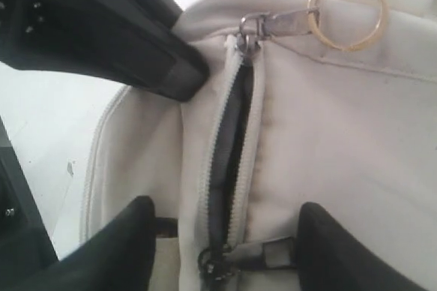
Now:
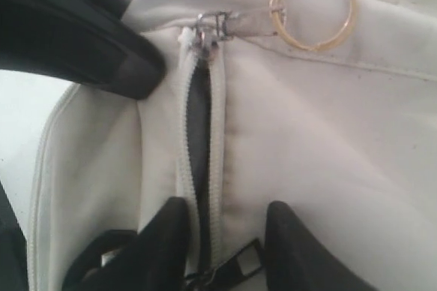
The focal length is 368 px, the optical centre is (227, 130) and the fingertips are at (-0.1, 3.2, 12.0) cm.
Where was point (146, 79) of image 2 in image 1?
[191, 82]
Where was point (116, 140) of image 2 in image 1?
[160, 138]
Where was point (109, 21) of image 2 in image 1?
[162, 31]
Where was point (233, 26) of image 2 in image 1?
[272, 26]
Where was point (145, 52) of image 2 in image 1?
[191, 59]
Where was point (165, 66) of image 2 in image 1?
[209, 71]
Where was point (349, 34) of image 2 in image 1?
[380, 36]
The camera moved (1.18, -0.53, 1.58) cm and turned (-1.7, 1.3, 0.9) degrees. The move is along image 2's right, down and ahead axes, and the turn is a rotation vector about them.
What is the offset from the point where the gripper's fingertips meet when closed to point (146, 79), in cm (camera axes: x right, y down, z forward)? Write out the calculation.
Same point in image 1: (191, 82)
Lens distortion: small
Corrected for the turn = (191, 82) rotated by (1.7, -1.3, -0.9) degrees = (182, 71)
Shift in x = 182 - 146 = 36 px
Pixels from centre = 182 - 227 = -45 px
Depth = (focal length · move right - pixels from centre · move ahead) / shift = (368 · 1.18 - (-45) · 1.58) / 36 = (434.24 - (-71.1)) / 36 = 505.34 / 36 = 14.0 cm
Right of the camera = (x - centre x) · depth / focal length = (146 - 227) · 14.0 / 368 = -3.1 cm
Down from the camera = (y - centre y) · depth / focal length = (79 - 130) · 14.0 / 368 = -1.9 cm
Offset = (right, down, depth) - fingertips = (-3.1, -1.9, 14.0) - (-0.1, 3.2, 12.0) = (-3.0, -5.1, 2.0) cm
Would closing now pinch that exact spot? no
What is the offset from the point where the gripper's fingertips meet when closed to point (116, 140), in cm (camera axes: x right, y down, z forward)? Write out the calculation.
Same point in image 1: (160, 138)
Lens distortion: small
Corrected for the turn = (160, 138) rotated by (1.7, -1.3, -0.9) degrees = (151, 128)
Shift in x = 151 - 116 = 35 px
Pixels from centre = 151 - 227 = -76 px
Depth = (focal length · move right - pixels from centre · move ahead) / shift = (368 · 1.18 - (-76) · 1.58) / 35 = (434.24 - (-120.08)) / 35 = 554.32 / 35 = 15.8 cm
Right of the camera = (x - centre x) · depth / focal length = (116 - 227) · 15.8 / 368 = -4.8 cm
Down from the camera = (y - centre y) · depth / focal length = (140 - 130) · 15.8 / 368 = 0.4 cm
Offset = (right, down, depth) - fingertips = (-4.8, 0.4, 15.8) - (-0.1, 3.2, 12.0) = (-4.7, -2.8, 3.8) cm
Would closing now pinch that exact spot? no
